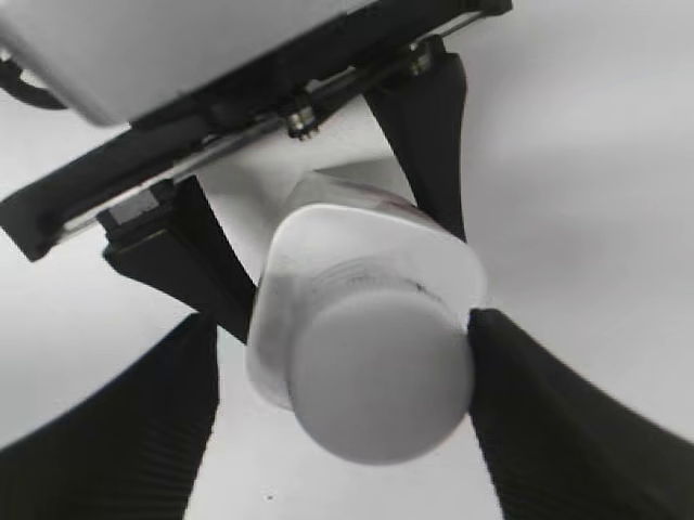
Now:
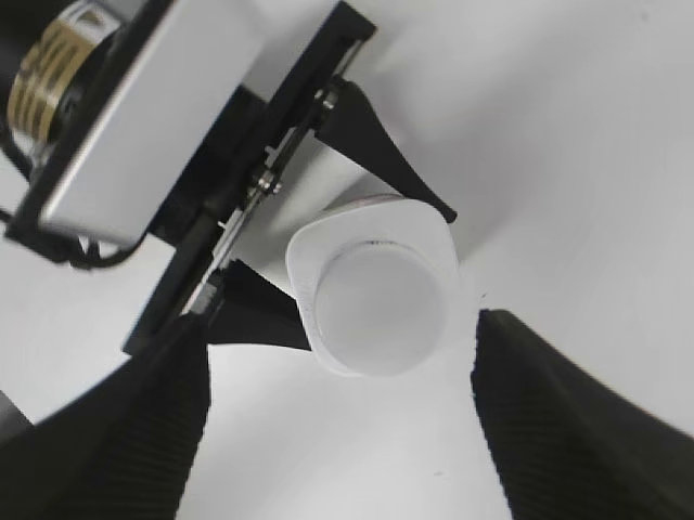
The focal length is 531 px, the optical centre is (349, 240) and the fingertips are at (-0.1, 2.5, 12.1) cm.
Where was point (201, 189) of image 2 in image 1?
[225, 89]
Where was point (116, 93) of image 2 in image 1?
out of view
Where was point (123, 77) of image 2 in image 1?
out of view
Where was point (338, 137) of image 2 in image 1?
[404, 113]
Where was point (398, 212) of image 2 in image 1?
[441, 250]
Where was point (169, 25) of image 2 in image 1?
out of view
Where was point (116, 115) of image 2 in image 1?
out of view
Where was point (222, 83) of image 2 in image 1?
out of view
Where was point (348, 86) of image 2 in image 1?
[450, 60]
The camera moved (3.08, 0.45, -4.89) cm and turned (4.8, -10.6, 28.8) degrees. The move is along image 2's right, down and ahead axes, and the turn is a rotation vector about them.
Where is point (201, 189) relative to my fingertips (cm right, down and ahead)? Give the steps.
In image 1: (225, 89)
Lens distortion: small
Without the rotation = (225, 89) rotated by (-4.8, 10.6, -28.8) degrees = (279, 189)
Parallax in x = 279 - 201 = 78 px
Pixels from centre = 279 - 349 = -70 px
Depth = (focal length × move right - pixels from centre × move ahead) / parallax = (531 × 3.08 - (-70) × (-4.89)) / 78 = (1635.48 - 342.3) / 78 = 1293.18 / 78 = 16.6 cm
Right of the camera = (x - centre x) × depth / focal length = (201 - 349) × 16.6 / 531 = -4.6 cm
Down from the camera = (y - centre y) × depth / focal length = (189 - 240) × 16.6 / 531 = -1.6 cm
From the fingertips = (right, down, depth) - fingertips = (-4.6, -1.6, 16.6) - (-0.1, 2.5, 12.1) = (-4.5, -4.1, 4.5) cm
Between the fingers? no
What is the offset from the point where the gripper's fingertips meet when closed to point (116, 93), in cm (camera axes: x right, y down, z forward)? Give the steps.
In image 1: out of view, so can't triangulate
Depth ≈ 12.1 cm
Right of the camera = (x - centre x) × depth / focal length = (116 - 349) × 12.1 / 531 = -5.3 cm
Down from the camera = (y - centre y) × depth / focal length = (93 - 240) × 12.1 / 531 = -3.3 cm
From the fingertips = (right, down, depth) - fingertips = (-5.3, -3.3, 12.1) - (-0.1, 2.5, 12.1) = (-5.2, -5.8, 0.0) cm
Between the fingers? no
